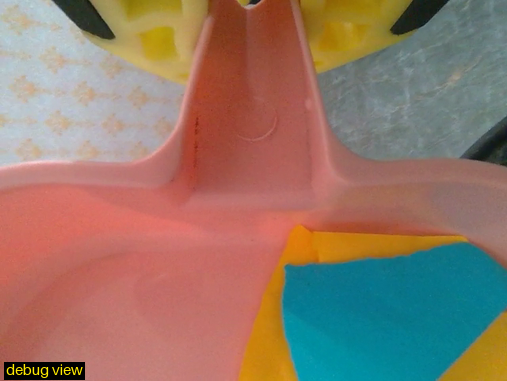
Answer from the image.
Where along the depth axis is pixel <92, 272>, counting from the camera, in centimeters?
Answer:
8.0
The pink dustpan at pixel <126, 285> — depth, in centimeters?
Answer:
7.9
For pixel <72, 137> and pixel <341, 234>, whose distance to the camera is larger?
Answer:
pixel <72, 137>
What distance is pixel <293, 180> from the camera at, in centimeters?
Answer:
6.2
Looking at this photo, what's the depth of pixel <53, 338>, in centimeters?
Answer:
7.5
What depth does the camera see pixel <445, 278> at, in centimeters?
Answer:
7.6
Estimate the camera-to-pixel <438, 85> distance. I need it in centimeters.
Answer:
35.9
